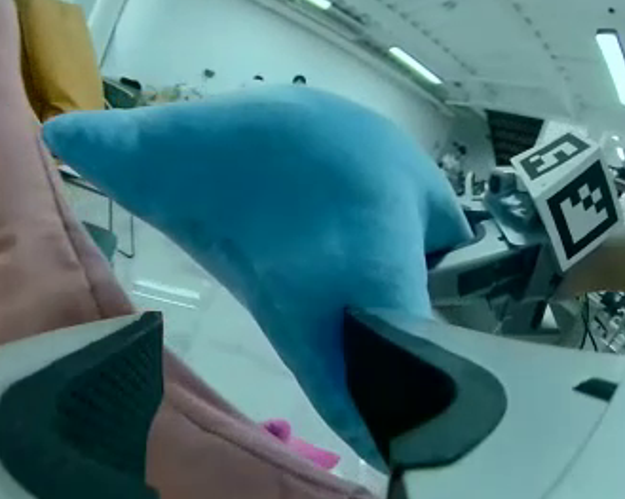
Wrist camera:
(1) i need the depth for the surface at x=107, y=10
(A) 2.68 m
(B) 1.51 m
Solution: (B) 1.51 m
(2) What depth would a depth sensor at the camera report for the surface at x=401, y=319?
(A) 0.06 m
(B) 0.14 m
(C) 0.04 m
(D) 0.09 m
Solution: (D) 0.09 m
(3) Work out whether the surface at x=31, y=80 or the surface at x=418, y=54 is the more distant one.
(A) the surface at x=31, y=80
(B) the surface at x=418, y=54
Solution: (B) the surface at x=418, y=54
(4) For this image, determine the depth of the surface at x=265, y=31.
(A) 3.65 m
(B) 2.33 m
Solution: (A) 3.65 m
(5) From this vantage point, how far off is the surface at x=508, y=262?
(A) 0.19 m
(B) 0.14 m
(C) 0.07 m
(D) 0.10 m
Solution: (A) 0.19 m
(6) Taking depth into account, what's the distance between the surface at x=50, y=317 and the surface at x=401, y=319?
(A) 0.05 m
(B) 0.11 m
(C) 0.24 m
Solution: (C) 0.24 m
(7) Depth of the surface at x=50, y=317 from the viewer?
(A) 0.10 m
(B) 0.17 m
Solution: (B) 0.17 m
